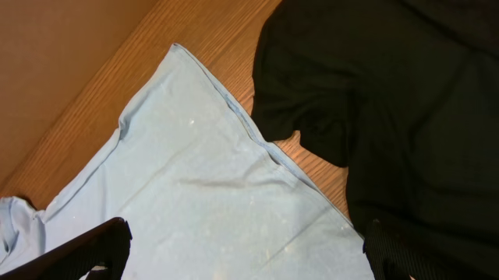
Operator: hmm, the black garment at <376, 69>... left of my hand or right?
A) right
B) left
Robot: A
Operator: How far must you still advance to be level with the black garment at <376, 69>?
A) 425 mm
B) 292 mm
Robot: B
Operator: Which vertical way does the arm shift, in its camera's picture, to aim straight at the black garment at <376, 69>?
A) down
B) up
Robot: B
